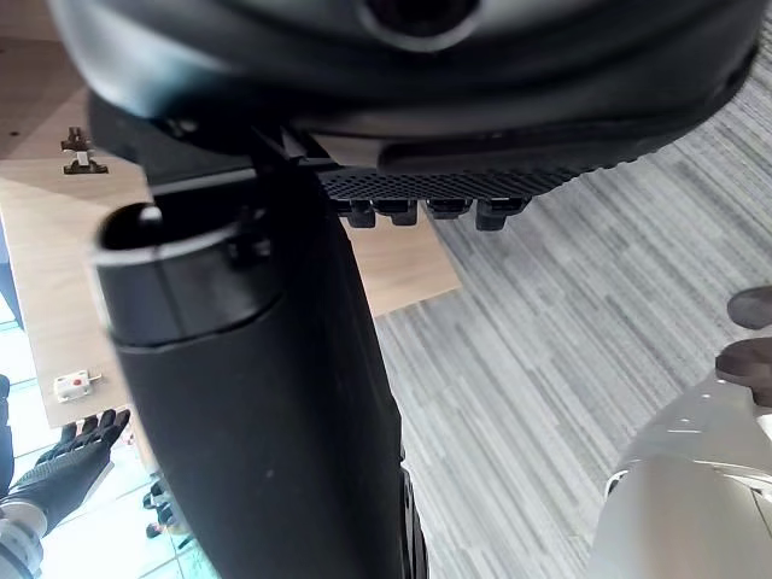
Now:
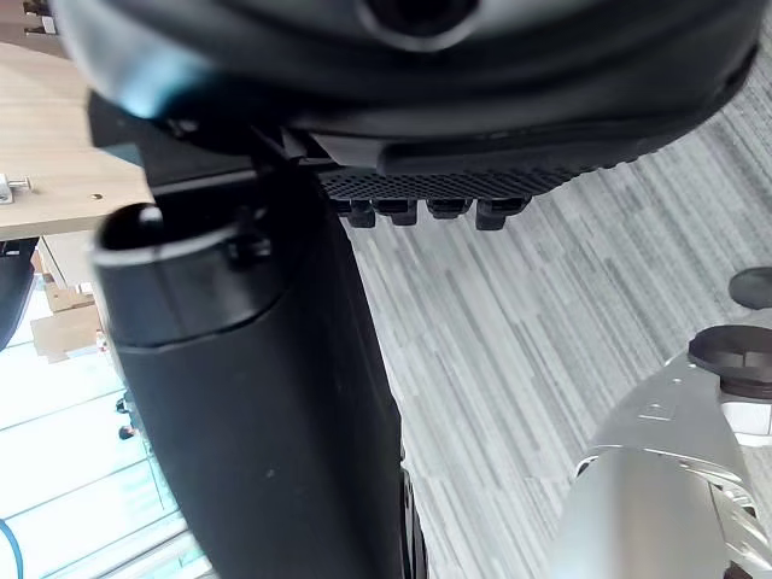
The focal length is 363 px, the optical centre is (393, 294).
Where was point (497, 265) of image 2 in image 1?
[503, 314]
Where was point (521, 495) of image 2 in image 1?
[569, 558]
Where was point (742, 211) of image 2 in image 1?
[722, 238]
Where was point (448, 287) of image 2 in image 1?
[459, 341]
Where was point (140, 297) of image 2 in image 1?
on the gripper
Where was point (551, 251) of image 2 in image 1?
[552, 294]
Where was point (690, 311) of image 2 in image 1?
[697, 339]
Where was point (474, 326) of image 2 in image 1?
[491, 377]
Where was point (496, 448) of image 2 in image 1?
[534, 506]
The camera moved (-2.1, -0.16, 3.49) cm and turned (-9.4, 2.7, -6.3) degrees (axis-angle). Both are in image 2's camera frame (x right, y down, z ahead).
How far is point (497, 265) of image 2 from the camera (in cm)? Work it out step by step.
In image 1: (503, 314)
Lens distortion: small
Without the rotation = (503, 314) rotated by (9.4, -2.7, 6.3) degrees = (485, 265)
Parallax in x = 485 - 497 = -12 px
Pixels from centre = 485 - 393 = 92 px
Depth = (focal length * move right - pixels from centre * move ahead) / parallax = (363 * (-2.1) - 92 * 3.49) / (-12) = (-762.3 - 321.08) / (-12) = -1083.38 / (-12) = 90.3 cm
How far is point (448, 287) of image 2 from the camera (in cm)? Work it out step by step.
In image 1: (459, 341)
Lens distortion: small
Without the rotation = (459, 341) rotated by (9.4, -2.7, 6.3) degrees = (439, 287)
Parallax in x = 439 - 448 = -9 px, too small to triangulate
Depth by eye ≈ 107.3 cm
